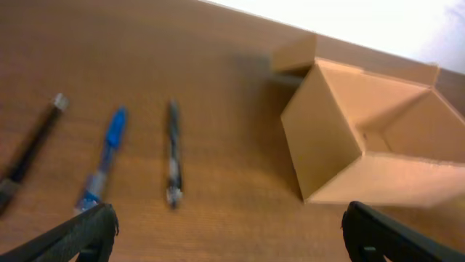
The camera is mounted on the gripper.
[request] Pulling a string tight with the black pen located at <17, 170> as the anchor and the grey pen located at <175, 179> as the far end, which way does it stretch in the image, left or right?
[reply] right
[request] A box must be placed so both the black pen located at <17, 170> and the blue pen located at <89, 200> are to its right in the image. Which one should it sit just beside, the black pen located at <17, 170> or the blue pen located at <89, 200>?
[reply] the black pen
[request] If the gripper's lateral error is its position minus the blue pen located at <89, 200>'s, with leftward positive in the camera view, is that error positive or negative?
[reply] negative
